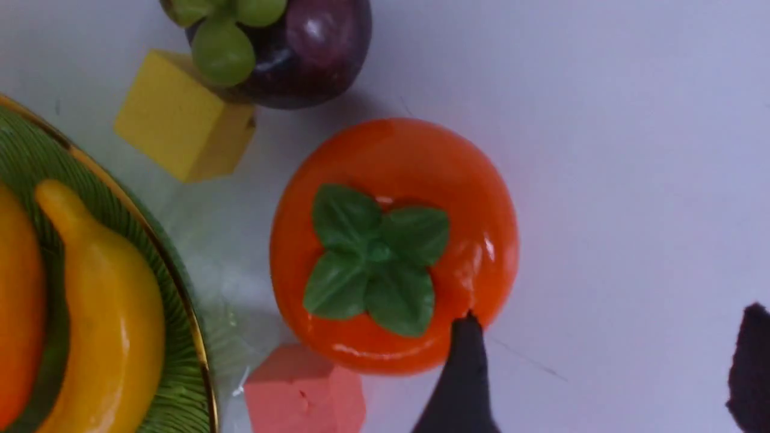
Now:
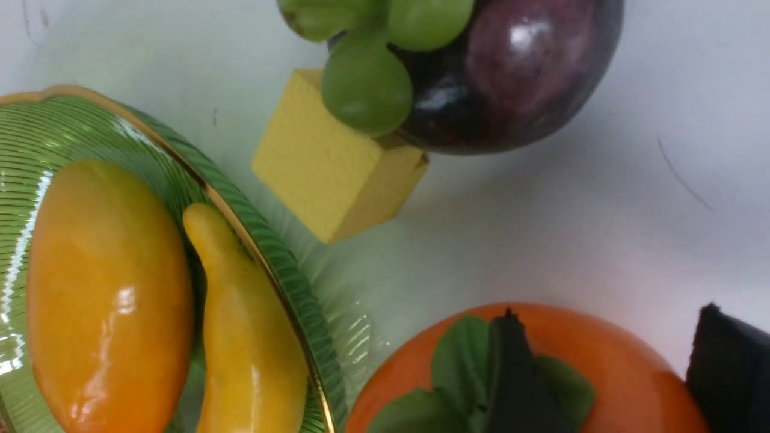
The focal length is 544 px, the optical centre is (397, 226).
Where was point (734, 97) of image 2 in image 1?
[441, 69]
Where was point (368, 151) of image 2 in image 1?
[214, 104]
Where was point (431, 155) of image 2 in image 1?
[258, 118]
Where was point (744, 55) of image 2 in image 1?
[442, 44]
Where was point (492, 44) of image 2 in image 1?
[302, 23]
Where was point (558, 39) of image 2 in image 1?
[338, 23]
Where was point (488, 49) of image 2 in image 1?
[299, 26]
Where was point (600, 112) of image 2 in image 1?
[369, 83]
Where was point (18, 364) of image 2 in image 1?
out of view
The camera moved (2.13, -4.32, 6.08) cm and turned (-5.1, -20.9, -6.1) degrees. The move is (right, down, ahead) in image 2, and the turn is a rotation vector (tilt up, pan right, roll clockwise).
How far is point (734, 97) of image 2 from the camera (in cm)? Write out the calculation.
Match in image 1: (441, 69)
Lens distortion: small
Without the rotation = (441, 69) rotated by (5.1, 20.9, 6.1) degrees = (685, 11)
Shift in y = 11 - 97 = -86 px
Pixels from centre = 11 - 226 = -215 px
Depth = (focal length * move down - pixels from centre * move ahead) / shift = (544 * (-4.32) - (-215) * 6.08) / (-86) = (-2350.08 - (-1307.2)) / (-86) = -1042.88 / (-86) = 12.1 cm
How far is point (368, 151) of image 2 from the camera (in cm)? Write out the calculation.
Match in image 1: (214, 104)
Lens distortion: small
Without the rotation = (214, 104) rotated by (5.1, 20.9, 6.1) degrees = (433, 51)
Shift in y = 51 - 151 = -100 px
Pixels from centre = 51 - 226 = -175 px
Depth = (focal length * move down - pixels from centre * move ahead) / shift = (544 * (-4.32) - (-175) * 6.08) / (-100) = (-2350.08 - (-1064)) / (-100) = -1286.08 / (-100) = 12.9 cm
